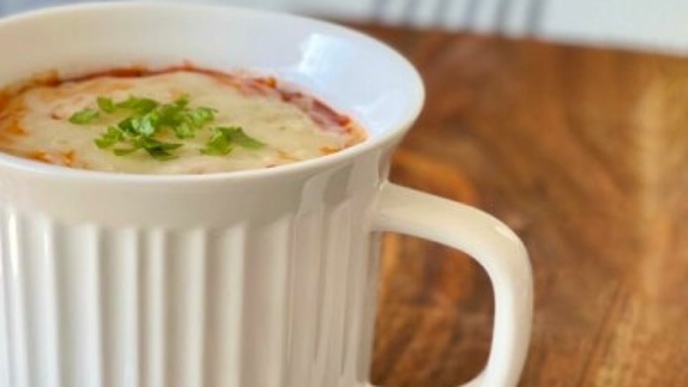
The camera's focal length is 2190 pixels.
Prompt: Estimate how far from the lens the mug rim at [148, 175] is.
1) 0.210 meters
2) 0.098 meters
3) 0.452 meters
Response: 3

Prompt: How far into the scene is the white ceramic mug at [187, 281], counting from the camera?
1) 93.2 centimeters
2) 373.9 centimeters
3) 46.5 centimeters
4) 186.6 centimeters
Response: 3

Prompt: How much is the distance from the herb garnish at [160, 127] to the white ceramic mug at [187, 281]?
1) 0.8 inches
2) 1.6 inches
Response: 2

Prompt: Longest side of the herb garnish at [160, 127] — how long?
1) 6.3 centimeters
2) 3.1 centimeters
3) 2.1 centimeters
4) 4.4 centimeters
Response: 4

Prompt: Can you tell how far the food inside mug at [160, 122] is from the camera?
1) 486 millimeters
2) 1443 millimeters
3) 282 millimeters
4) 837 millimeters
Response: 1

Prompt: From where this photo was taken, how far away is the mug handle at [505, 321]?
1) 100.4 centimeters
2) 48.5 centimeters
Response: 2

